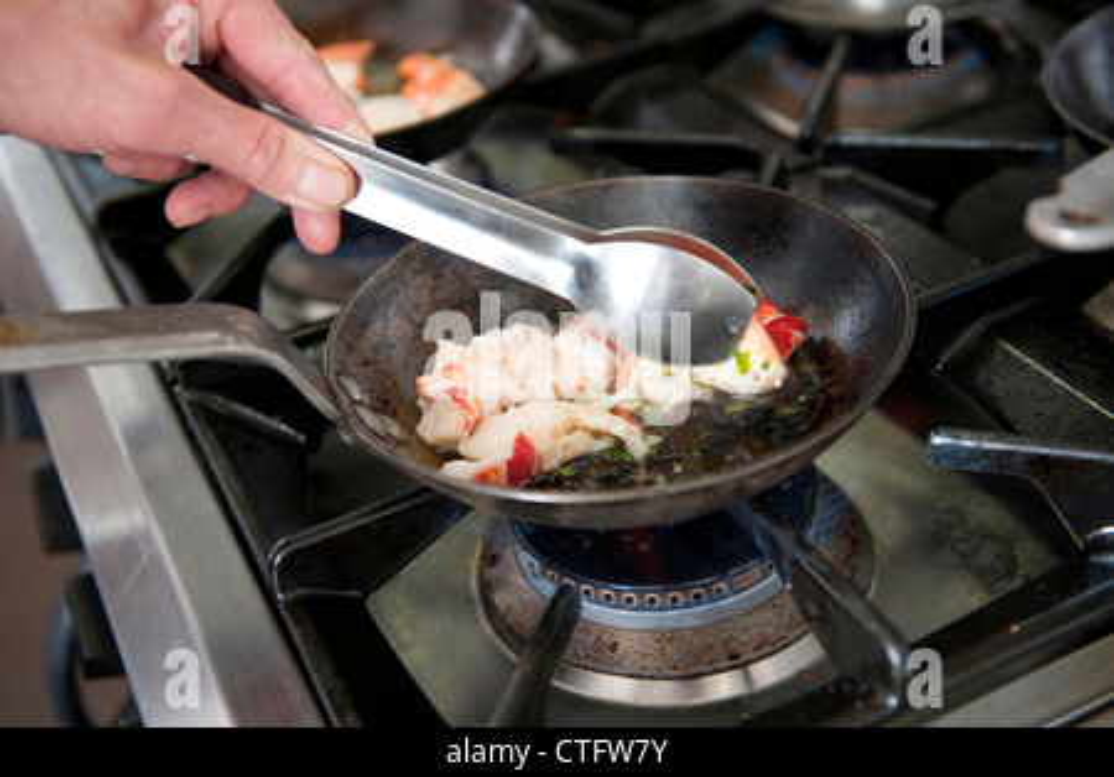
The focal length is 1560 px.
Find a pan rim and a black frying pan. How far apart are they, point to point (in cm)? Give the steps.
Pan rim: at (696, 483), depth ≈ 48.2 cm
Black frying pan: at (701, 209), depth ≈ 62.5 cm
Gap in the image plane ≈ 10.2 cm
Depth gap = 62.5 − 48.2 = 14.3 cm
Distance = √(gap in the image plane² + depth gap²) = √(10.2² + 14.3²) = 17.6 cm
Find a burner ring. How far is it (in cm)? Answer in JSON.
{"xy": [672, 629], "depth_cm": 53.7}
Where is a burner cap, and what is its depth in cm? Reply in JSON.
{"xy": [664, 555], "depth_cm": 54.2}
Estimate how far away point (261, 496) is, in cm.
58.9
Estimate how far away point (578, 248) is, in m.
0.565
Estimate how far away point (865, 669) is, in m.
0.488
